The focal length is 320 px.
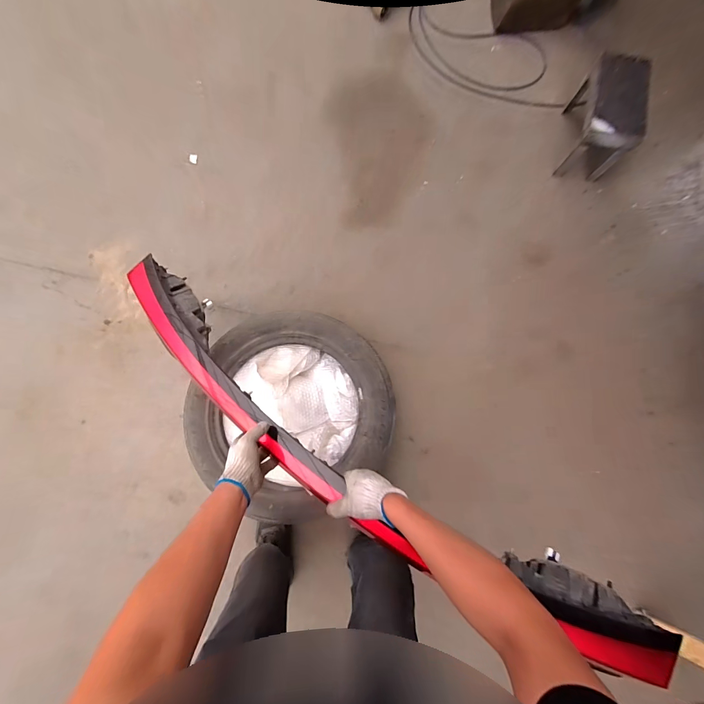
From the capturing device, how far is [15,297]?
118.3cm

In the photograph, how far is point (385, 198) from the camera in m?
1.248

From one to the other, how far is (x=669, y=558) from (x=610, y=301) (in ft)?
3.257

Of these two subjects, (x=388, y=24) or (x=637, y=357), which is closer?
(x=637, y=357)

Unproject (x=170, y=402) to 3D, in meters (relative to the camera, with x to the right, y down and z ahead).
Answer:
(-0.644, 0.178, 1.130)

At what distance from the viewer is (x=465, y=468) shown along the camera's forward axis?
4.799 ft

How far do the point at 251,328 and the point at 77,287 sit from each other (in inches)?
31.43

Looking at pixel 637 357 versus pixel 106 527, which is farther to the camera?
pixel 637 357

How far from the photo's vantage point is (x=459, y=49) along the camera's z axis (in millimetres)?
1381

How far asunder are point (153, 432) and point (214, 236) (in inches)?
29.54

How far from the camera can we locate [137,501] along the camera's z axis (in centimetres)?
105.8

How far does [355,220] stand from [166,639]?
1231 millimetres

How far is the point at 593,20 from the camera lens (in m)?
1.400

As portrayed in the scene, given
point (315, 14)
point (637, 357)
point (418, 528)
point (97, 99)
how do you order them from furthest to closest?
point (315, 14)
point (97, 99)
point (637, 357)
point (418, 528)

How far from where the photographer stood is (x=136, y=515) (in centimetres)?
104.4

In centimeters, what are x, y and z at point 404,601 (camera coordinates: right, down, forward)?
(9.6, 45.0, 57.6)

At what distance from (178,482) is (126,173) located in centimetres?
122.5

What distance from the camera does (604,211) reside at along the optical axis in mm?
1287

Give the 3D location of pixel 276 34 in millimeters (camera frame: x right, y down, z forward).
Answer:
(-324, -1371, 1379)

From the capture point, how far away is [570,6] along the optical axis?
4.408 feet

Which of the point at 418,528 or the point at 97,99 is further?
the point at 97,99

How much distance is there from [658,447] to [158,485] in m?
1.770

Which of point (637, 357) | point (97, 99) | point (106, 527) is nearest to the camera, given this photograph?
point (106, 527)
